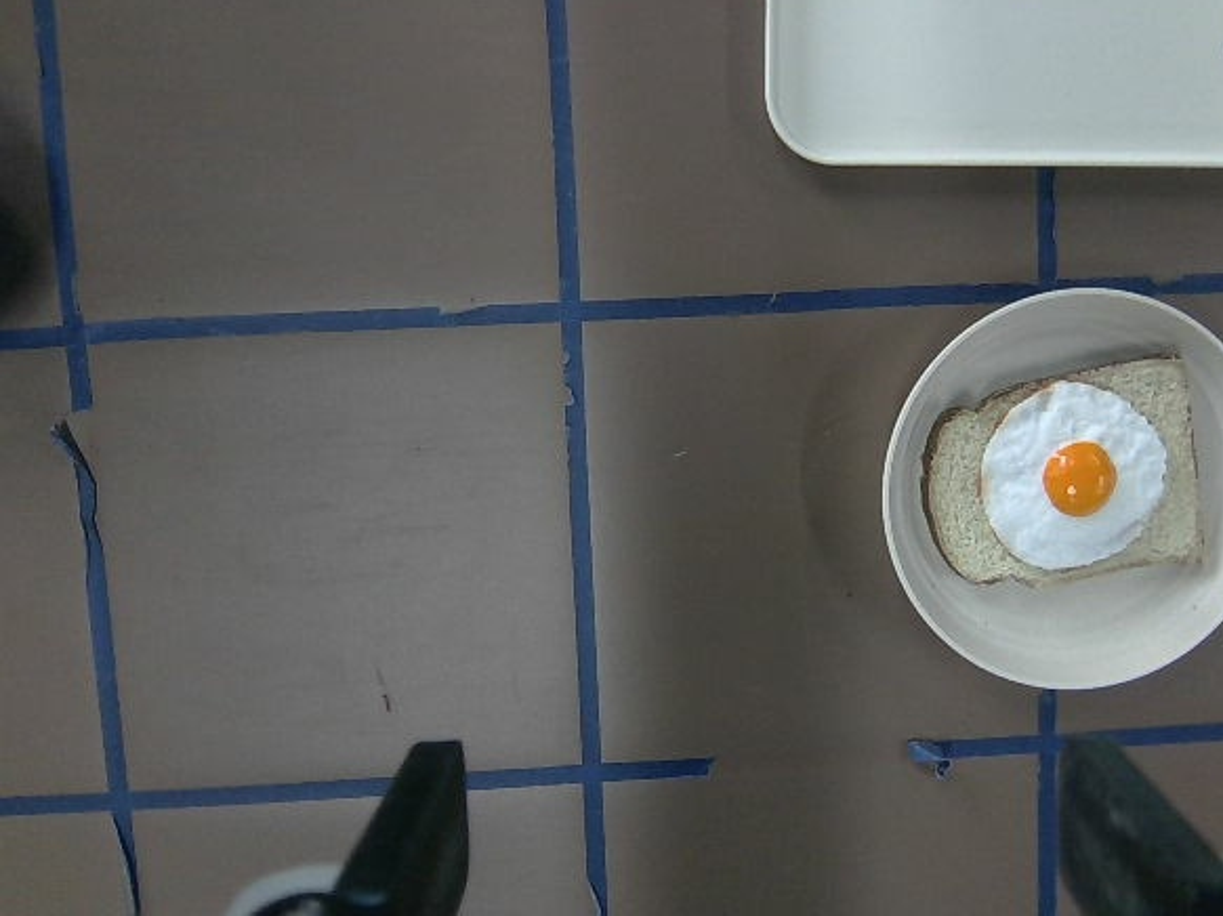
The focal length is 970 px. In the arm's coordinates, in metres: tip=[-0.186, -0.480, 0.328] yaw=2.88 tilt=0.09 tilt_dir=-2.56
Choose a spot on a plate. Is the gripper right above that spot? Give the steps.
Plate: pixel (1100, 631)
Where the gripper would land: (671, 497)
Gap right in the image ≈ 0.219 m
Gap up in the image ≈ -0.075 m
Image right, in the arm's axes = (cos(yaw), sin(yaw)) = (cos(2.88), sin(2.88)) = (-0.966, 0.259)
Image up, in the arm's axes = (-sin(yaw), cos(yaw)) = (-0.259, -0.966)
Move = gap right × image right + gap up × image up = 0.219 × (-0.966, 0.259) + (-0.075) × (-0.259, -0.966) = (-0.192, 0.129) m
Target = tip + move = (-0.186, -0.480) + (-0.192, 0.129) = (-0.378, -0.351) m
Length of the move = √((-0.192)² + 0.129²) = 0.231 m
Lined up (within 0.02 m)? 0.231 ≥ 0.02, so no
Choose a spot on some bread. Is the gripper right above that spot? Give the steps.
Bread: pixel (1150, 381)
Where the gripper would land: (671, 497)
Gap right in the image ≈ 0.236 m
Gap up in the image ≈ 0.054 m
Image right, in the arm's axes = (cos(yaw), sin(yaw)) = (cos(2.88), sin(2.88)) = (-0.966, 0.259)
Image up, in the arm's axes = (-sin(yaw), cos(yaw)) = (-0.259, -0.966)
Move = gap right × image right + gap up × image up = 0.236 × (-0.966, 0.259) + 0.054 × (-0.259, -0.966) = (-0.242, 0.009) m
Target = tip + move = (-0.186, -0.480) + (-0.242, 0.009) = (-0.428, -0.471) m
Length of the move = √((-0.242)² + 0.009²) = 0.242 m
Lined up (within 0.02 m)? 0.242 ≥ 0.02, so no
